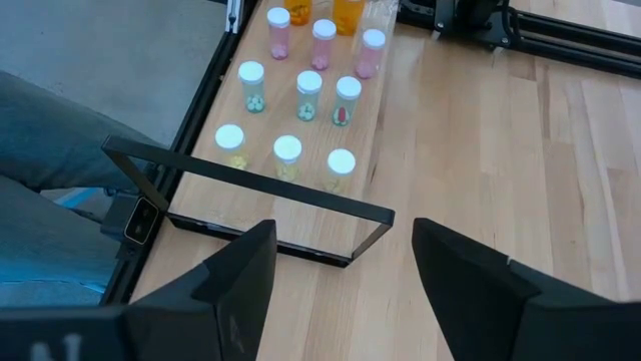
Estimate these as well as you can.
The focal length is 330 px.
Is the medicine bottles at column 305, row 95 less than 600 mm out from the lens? yes
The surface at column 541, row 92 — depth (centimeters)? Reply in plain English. The camera is separated from the surface at column 541, row 92 by 51.6 cm.
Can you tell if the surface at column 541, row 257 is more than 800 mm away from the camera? no
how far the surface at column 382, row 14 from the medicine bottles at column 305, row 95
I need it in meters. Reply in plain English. As the crow flies, the surface at column 382, row 14 to the medicine bottles at column 305, row 95 is 0.233 m.
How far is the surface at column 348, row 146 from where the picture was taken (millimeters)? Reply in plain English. In this image, the depth of the surface at column 348, row 146 is roughly 391 mm.
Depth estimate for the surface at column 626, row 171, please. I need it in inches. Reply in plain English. The surface at column 626, row 171 sits 18.4 in from the camera.
